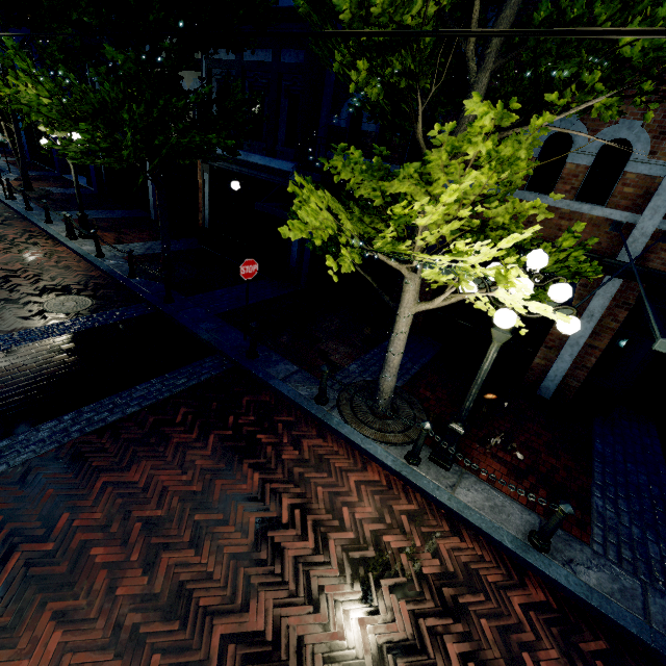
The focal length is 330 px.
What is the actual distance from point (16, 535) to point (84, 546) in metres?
0.80

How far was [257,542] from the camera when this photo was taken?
13.9 feet

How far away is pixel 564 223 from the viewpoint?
23.0 feet

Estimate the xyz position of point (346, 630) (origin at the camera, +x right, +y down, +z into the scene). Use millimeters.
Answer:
(141, 3227, 3617)

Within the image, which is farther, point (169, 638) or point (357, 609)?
point (357, 609)

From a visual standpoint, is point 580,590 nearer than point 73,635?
No

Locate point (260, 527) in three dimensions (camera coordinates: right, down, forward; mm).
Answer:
(-958, 2570, 4410)

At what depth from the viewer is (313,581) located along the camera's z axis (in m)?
3.97

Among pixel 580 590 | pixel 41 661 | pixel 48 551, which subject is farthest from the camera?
pixel 580 590

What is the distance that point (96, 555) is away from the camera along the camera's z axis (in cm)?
382

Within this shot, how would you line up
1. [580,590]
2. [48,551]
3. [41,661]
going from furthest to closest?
1. [580,590]
2. [48,551]
3. [41,661]

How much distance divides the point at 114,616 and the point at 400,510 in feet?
11.8

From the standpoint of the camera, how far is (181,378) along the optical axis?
6.65 m

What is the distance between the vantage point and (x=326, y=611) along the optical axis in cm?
373

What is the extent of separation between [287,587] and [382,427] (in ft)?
9.87

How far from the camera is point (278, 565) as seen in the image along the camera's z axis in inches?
159

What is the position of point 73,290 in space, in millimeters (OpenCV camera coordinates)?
(-6968, -1131, 8938)

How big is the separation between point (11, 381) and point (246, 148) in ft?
31.4

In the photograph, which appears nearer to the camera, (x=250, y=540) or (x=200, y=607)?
(x=200, y=607)

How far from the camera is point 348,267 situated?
399 centimetres

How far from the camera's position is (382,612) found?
381 centimetres

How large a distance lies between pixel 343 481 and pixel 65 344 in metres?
6.34

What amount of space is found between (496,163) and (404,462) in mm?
4498
